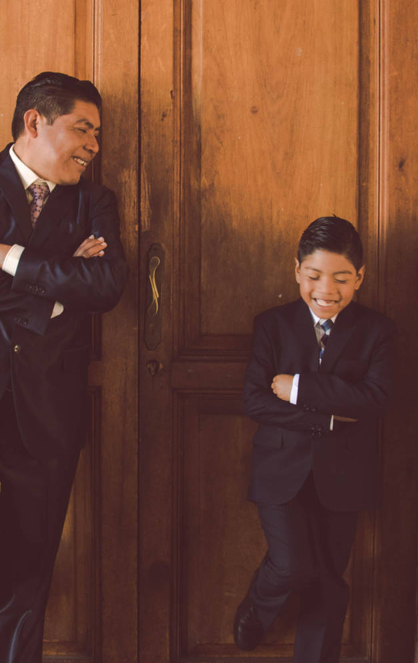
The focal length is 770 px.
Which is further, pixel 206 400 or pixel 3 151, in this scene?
pixel 206 400

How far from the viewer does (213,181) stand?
276 cm

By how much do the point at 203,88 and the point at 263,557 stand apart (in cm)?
172

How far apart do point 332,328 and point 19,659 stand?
4.79 feet

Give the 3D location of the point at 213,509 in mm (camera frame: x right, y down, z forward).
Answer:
(11, 643, 2952)

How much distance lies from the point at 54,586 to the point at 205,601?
0.56 metres

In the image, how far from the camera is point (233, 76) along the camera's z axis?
106 inches

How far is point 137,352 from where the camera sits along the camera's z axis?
280cm

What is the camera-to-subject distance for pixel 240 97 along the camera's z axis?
2.71 metres

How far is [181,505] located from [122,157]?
4.22 ft

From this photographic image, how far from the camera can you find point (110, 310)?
102 inches

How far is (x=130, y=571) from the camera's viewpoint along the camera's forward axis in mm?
2908

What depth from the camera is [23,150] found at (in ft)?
7.80

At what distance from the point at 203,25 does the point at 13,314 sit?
1253 mm

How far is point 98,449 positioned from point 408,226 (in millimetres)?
1376

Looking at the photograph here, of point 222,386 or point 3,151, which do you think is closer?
point 3,151

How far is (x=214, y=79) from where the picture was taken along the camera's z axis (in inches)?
106

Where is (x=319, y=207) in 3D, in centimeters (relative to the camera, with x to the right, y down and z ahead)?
(40, -45, 280)

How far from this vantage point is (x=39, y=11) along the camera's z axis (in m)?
2.61

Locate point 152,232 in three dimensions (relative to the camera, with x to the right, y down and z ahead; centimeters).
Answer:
(-20, -36, 274)
